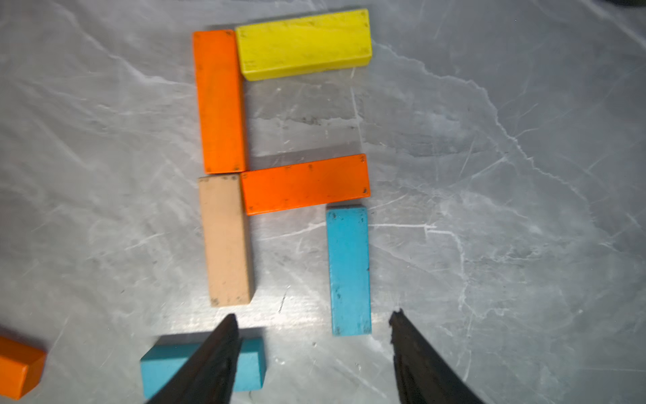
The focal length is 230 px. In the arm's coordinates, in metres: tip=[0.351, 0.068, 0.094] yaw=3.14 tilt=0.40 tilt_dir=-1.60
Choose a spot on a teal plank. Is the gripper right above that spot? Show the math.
Teal plank: pixel (350, 271)
Going straight down, the gripper lands at: (316, 257)
Error right in the picture ≈ 0.024 m
Error up in the picture ≈ -0.005 m
Picture right, in the arm's axes = (cos(yaw), sin(yaw)) = (cos(3.14), sin(3.14)) = (-1.000, 0.002)
Picture up, in the arm's axes = (-sin(yaw), cos(yaw)) = (-0.002, -1.000)
Move = error right * picture right + error up * picture up = 0.024 * (-1.000, 0.002) + (-0.005) * (-0.002, -1.000) = (-0.024, 0.005) m
Target = tip + move = (0.351, 0.068) + (-0.024, 0.005) = (0.327, 0.073) m
Distance to move = sqrt((-0.024)^2 + 0.005^2) = 0.025 m
Lined up (within 0.02 m)? 0.025 >= 0.02, so no
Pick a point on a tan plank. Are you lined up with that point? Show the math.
Tan plank: pixel (227, 245)
Going straight down, the gripper lands at: (316, 257)
Error right in the picture ≈ -0.065 m
Error up in the picture ≈ 0.014 m
Picture right, in the arm's axes = (cos(yaw), sin(yaw)) = (cos(3.14), sin(3.14)) = (-1.000, 0.002)
Picture up, in the arm's axes = (-sin(yaw), cos(yaw)) = (-0.002, -1.000)
Move = error right * picture right + error up * picture up = -0.065 * (-1.000, 0.002) + 0.014 * (-0.002, -1.000) = (0.065, -0.014) m
Target = tip + move = (0.351, 0.068) + (0.065, -0.014) = (0.416, 0.054) m
Distance to move = sqrt(0.065^2 + (-0.014)^2) = 0.066 m
Lined up (within 0.02 m)? 0.066 >= 0.02, so no
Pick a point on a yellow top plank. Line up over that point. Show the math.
Yellow top plank: pixel (301, 43)
Going straight down, the gripper lands at: (316, 257)
Error right in the picture ≈ -0.011 m
Error up in the picture ≈ 0.145 m
Picture right, in the arm's axes = (cos(yaw), sin(yaw)) = (cos(3.14), sin(3.14)) = (-1.000, 0.002)
Picture up, in the arm's axes = (-sin(yaw), cos(yaw)) = (-0.002, -1.000)
Move = error right * picture right + error up * picture up = -0.011 * (-1.000, 0.002) + 0.145 * (-0.002, -1.000) = (0.011, -0.145) m
Target = tip + move = (0.351, 0.068) + (0.011, -0.145) = (0.362, -0.077) m
Distance to move = sqrt(0.011^2 + (-0.145)^2) = 0.145 m
Lined up to begin with (within 0.02 m)? 0.145 >= 0.02, so no
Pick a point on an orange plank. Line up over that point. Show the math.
Orange plank: pixel (218, 88)
Going straight down, the gripper lands at: (316, 257)
Error right in the picture ≈ -0.068 m
Error up in the picture ≈ 0.117 m
Picture right, in the arm's axes = (cos(yaw), sin(yaw)) = (cos(3.14), sin(3.14)) = (-1.000, 0.002)
Picture up, in the arm's axes = (-sin(yaw), cos(yaw)) = (-0.002, -1.000)
Move = error right * picture right + error up * picture up = -0.068 * (-1.000, 0.002) + 0.117 * (-0.002, -1.000) = (0.068, -0.117) m
Target = tip + move = (0.351, 0.068) + (0.068, -0.117) = (0.419, -0.049) m
Distance to move = sqrt(0.068^2 + (-0.117)^2) = 0.135 m
Lined up to begin with (within 0.02 m)? 0.135 >= 0.02, so no
